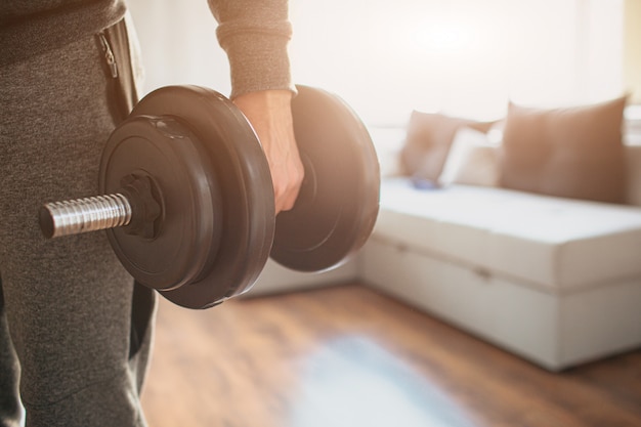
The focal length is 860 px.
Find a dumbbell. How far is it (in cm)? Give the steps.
Location: (223, 194)
Edge pixels: (39, 212), (377, 178)
Size in the image = √((377 − 39)² + (212 − 178)²) = 340 px
Actual size ≈ 34.6 cm
Depth = focal length × actual size ÷ size in the image = 860 × 34.6 ÷ 340 = 87.5 cm
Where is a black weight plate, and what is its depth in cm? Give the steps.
Location: (232, 186)
Edge pixels: (204, 88), (241, 291)
Size in the image = √((241 − 204)² + (291 − 88)²) = 206 px
Actual size ≈ 20.8 cm
Depth = focal length × actual size ÷ size in the image = 860 × 20.8 ÷ 206 = 86.8 cm
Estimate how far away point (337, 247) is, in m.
1.051
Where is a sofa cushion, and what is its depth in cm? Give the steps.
Location: (565, 152)
Edge pixels: (503, 147), (623, 155)
Size in the image = √((623 − 503)² + (155 − 147)²) = 120 px
Actual size ≈ 37.8 cm
Depth = focal length × actual size ÷ size in the image = 860 × 37.8 ÷ 120 = 270.9 cm
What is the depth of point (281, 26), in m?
0.981
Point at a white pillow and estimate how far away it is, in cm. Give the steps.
Location: (471, 160)
Edge pixels: (462, 183), (481, 132)
Size in the image = √((481 − 462)² + (183 − 132)²) = 54 px
Actual size ≈ 21.8 cm
Depth = focal length × actual size ÷ size in the image = 860 × 21.8 ÷ 54 = 347.2 cm
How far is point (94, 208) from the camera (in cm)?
82.1
